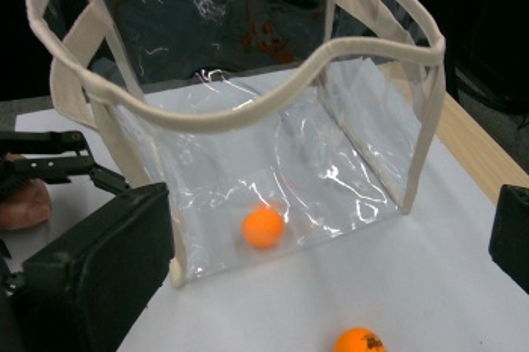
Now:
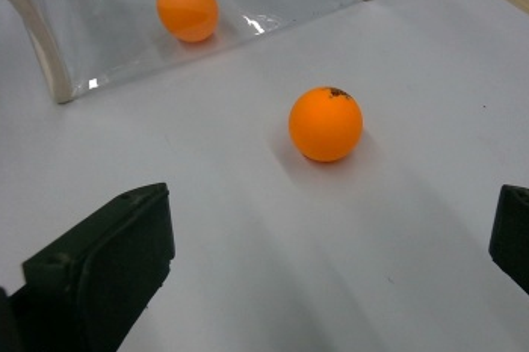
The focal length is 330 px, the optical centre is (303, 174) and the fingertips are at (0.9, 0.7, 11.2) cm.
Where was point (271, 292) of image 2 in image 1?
out of view
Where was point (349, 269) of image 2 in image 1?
out of view
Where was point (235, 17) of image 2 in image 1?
[298, 228]
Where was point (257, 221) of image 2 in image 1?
out of view
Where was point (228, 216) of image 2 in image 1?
out of view
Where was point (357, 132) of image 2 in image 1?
out of view
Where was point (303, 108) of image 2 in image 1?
[345, 349]
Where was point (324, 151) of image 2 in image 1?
out of view
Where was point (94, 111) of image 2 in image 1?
[199, 297]
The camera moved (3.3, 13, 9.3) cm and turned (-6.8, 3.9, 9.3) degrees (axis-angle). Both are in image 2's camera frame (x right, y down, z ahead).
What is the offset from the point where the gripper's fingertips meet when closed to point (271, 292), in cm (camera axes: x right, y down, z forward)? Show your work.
Same point in image 1: out of view, so can't triangulate
Estimated depth: about 15.0 cm
Right of the camera = (x - centre x) * depth / focal length = (271 - 303) * 15.0 / 330 = -1.5 cm
Down from the camera = (y - centre y) * depth / focal length = (292 - 174) * 15.0 / 330 = 5.4 cm
From the fingertips = (right, down, depth) - fingertips = (-1.5, 5.4, 15.0) - (0.9, 0.7, 11.2) = (-2.4, 4.7, 3.8) cm
Is that point where the fingertips would close? no
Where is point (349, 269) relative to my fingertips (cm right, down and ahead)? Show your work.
Same point in image 1: out of view, so can't triangulate
Estimated depth: about 15.6 cm
Right of the camera = (x - centre x) * depth / focal length = (349 - 303) * 15.6 / 330 = 2.2 cm
Down from the camera = (y - centre y) * depth / focal length = (269 - 174) * 15.6 / 330 = 4.5 cm
From the fingertips = (right, down, depth) - fingertips = (2.2, 4.5, 15.6) - (0.9, 0.7, 11.2) = (1.3, 3.8, 4.4) cm
Is that point where the fingertips would close? no
